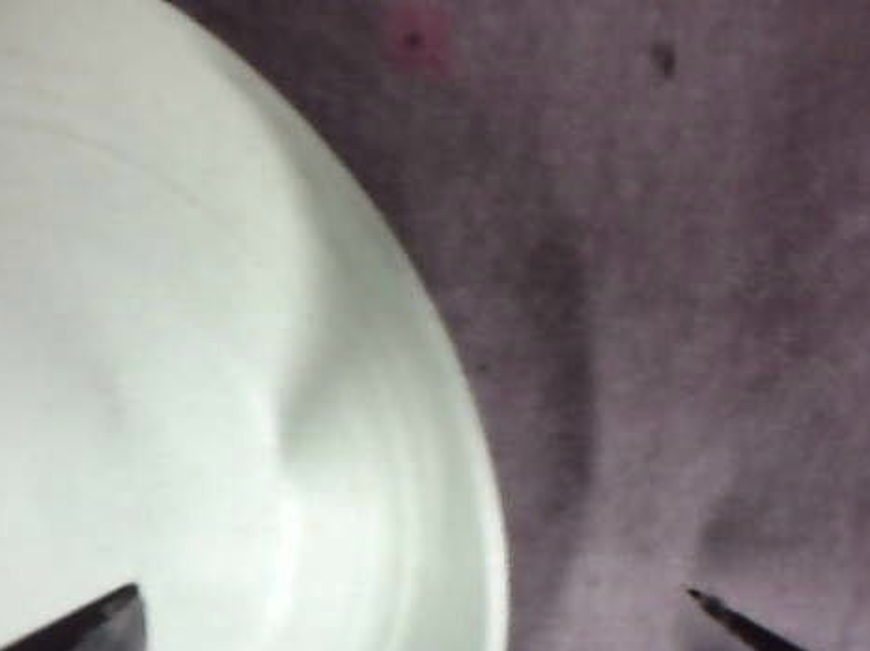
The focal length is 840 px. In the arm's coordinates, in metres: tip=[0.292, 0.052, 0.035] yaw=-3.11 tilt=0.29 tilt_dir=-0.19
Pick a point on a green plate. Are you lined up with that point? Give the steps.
Green plate: at (40, 373)
Spot straight below the gripper: (464, 540)
Offset right in the picture ≈ -0.088 m
Offset up in the picture ≈ 0.026 m
Picture right, in the arm's axes = (cos(yaw), sin(yaw)) = (cos(-3.11), sin(-3.11)) = (-1.000, -0.032)
Picture up, in the arm's axes = (-sin(yaw), cos(yaw)) = (0.032, -1.000)
Move = offset right * picture right + offset up * picture up = -0.088 * (-1.000, -0.032) + 0.026 * (0.032, -1.000) = (0.089, -0.023) m
New position = tip + move = (0.292, 0.052) + (0.089, -0.023) = (0.381, 0.029) m
Distance to move = sqrt(0.089^2 + (-0.023)^2) = 0.092 m
Lined up (within 0.02 m)? 0.092 >= 0.02, so no
